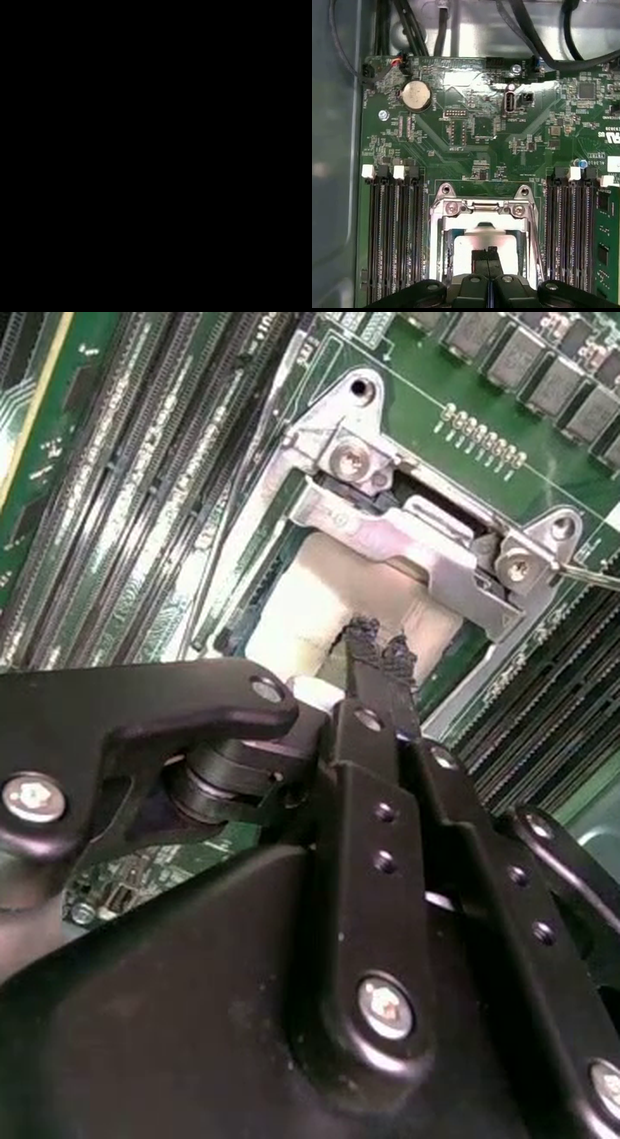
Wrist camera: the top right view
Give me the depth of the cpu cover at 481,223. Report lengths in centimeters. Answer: Estimated at 17.4 centimeters.
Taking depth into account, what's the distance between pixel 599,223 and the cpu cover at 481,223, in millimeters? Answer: approx 79 millimeters
